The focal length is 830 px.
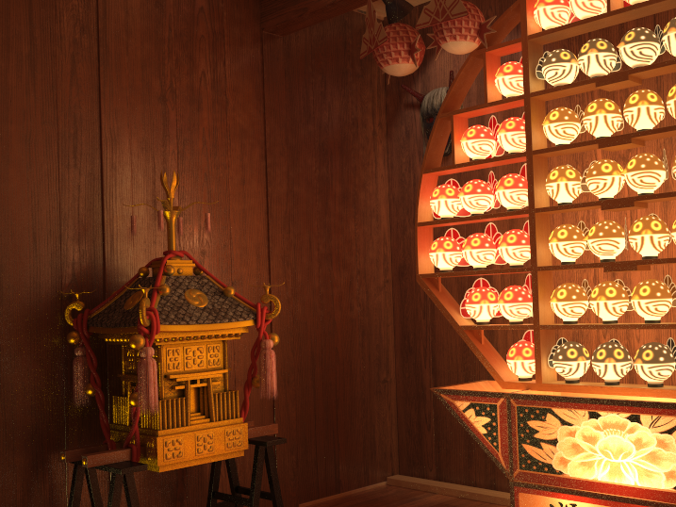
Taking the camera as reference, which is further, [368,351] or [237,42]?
[368,351]

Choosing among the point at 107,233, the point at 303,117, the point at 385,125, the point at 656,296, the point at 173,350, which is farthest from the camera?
the point at 385,125

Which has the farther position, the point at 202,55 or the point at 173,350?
the point at 202,55

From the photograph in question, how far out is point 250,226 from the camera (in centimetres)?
395

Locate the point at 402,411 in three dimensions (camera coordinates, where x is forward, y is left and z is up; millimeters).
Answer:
(4472, -346, -852)

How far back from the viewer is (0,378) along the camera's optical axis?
10.5 feet

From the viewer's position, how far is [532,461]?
2.93 metres

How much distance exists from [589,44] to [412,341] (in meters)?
2.00

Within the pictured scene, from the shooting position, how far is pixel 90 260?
3.44 meters

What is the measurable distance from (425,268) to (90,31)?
5.45 ft

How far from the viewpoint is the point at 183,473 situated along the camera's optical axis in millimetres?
3640

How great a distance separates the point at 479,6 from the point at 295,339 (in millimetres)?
1878

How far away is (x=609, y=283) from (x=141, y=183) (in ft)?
6.43

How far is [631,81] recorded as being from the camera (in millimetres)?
2819

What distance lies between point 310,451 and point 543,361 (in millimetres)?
1481

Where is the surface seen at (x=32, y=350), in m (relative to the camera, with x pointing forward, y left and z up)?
(3.27, 1.13, -0.36)

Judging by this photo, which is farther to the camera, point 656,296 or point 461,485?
point 461,485

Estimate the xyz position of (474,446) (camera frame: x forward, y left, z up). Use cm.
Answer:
(409, -68, -96)

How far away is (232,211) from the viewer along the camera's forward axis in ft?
12.8

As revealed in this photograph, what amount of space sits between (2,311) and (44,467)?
24.0 inches

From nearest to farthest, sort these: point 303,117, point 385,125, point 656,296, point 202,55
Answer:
point 656,296
point 202,55
point 303,117
point 385,125

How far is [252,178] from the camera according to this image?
398cm

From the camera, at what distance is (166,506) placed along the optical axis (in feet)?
11.7
